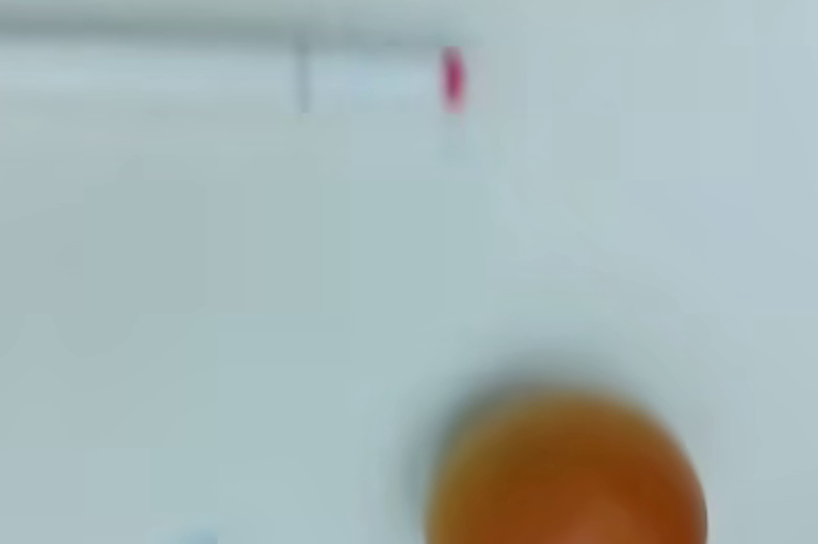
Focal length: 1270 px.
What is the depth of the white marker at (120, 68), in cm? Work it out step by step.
True size ≈ 1.5 cm
Opposite edges: (120, 98), (122, 37)
Size in pixels = √((122 − 120)² + (98 − 37)²) = 61 px
Distance = focal length × true size / size in pixels = 1270 × 1.5 / 61 = 31.2 cm
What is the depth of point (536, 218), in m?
0.33
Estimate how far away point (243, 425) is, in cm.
33.9
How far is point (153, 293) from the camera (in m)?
0.33
